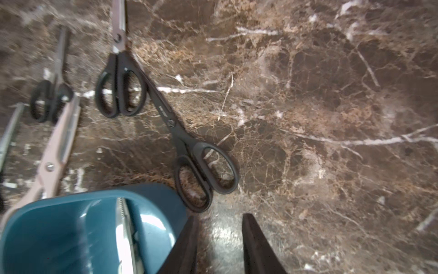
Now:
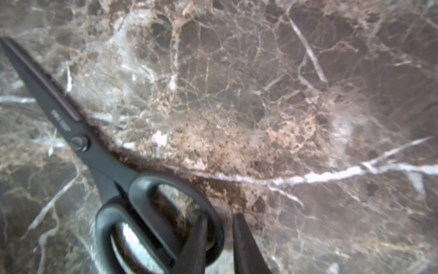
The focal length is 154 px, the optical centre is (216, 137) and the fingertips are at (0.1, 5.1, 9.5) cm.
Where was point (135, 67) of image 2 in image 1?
[267, 76]
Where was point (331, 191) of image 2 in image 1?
[381, 151]
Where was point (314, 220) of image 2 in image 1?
[369, 168]
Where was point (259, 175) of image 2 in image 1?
[335, 138]
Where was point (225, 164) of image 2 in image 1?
[316, 131]
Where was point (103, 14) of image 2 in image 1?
[253, 48]
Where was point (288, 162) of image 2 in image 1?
[354, 132]
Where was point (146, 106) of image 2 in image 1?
[272, 96]
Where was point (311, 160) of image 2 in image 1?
[368, 131]
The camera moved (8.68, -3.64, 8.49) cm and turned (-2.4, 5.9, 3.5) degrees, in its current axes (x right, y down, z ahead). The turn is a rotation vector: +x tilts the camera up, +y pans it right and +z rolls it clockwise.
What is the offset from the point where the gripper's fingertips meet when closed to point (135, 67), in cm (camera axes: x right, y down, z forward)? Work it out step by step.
Match in image 1: (267, 76)
Lens distortion: small
Corrected for the turn = (267, 76) rotated by (2.4, -5.9, -3.5) degrees = (247, 68)
Disparity in x = 247 - 135 = 112 px
Pixels from centre = 247 - 216 = 31 px
Depth = (focal length · move right - pixels from centre · move ahead) / disparity = (154 · 8.68 - 31 · 8.49) / 112 = (1336.72 - 263.19) / 112 = 1073.53 / 112 = 9.6 cm
Right of the camera ≈ -5.1 cm
Down from the camera ≈ -4.0 cm
Offset = (right, down, depth) - fingertips = (-5.1, -4.0, 9.6) - (0.1, 5.1, 9.5) = (-5.2, -9.1, 0.1) cm
Would the fingertips close on that exact spot? no
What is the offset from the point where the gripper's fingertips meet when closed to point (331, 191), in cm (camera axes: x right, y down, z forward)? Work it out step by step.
Match in image 1: (381, 151)
Lens distortion: small
Corrected for the turn = (381, 151) rotated by (2.4, -5.9, -3.5) degrees = (350, 135)
Disparity in y = 135 - 191 = -56 px
Pixels from centre = 135 - 137 = -2 px
Depth = (focal length · move down - pixels from centre · move ahead) / disparity = (154 · (-3.64) - (-2) · 8.49) / (-56) = (-560.56 - (-16.98)) / (-56) = -543.58 / (-56) = 9.7 cm
Right of the camera ≈ 7.3 cm
Down from the camera ≈ 3.2 cm
Offset = (right, down, depth) - fingertips = (7.3, 3.2, 9.7) - (0.1, 5.1, 9.5) = (7.2, -1.9, 0.2) cm
Would the fingertips close on that exact spot? no
